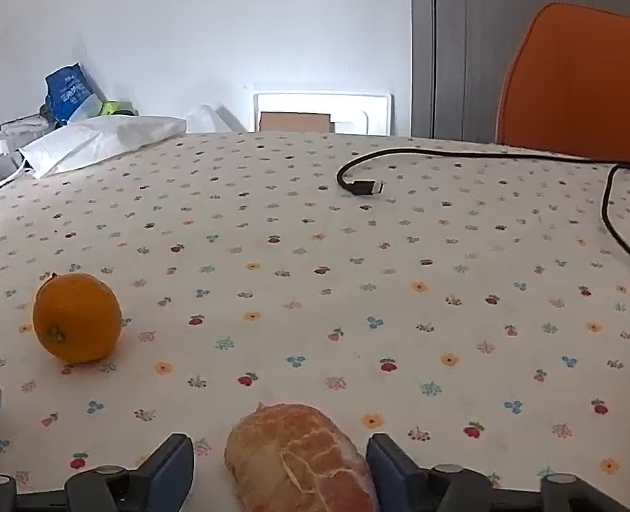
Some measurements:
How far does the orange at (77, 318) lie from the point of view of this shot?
I'd estimate 19.7 cm.
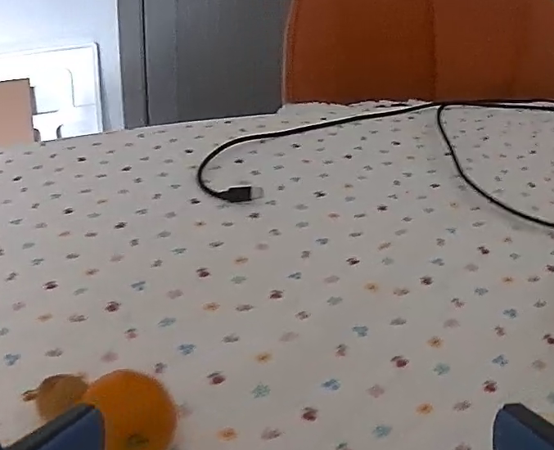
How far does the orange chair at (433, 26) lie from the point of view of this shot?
I'd estimate 82.0 cm.
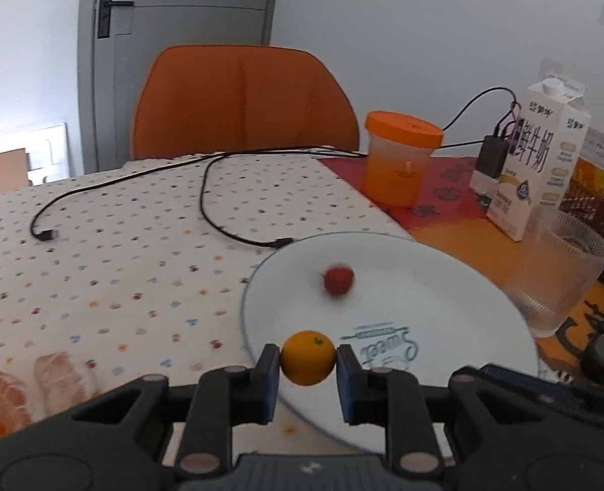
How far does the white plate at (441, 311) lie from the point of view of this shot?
I'd estimate 28.8 cm.
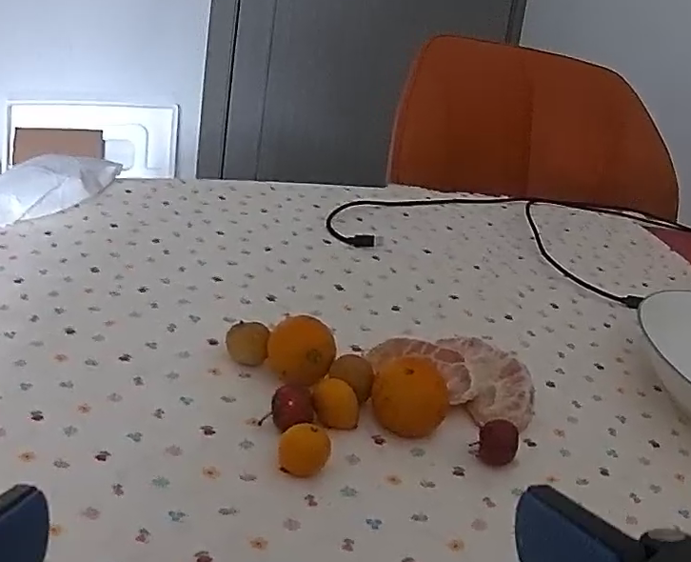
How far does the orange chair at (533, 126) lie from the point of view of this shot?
I'd estimate 103.3 cm.
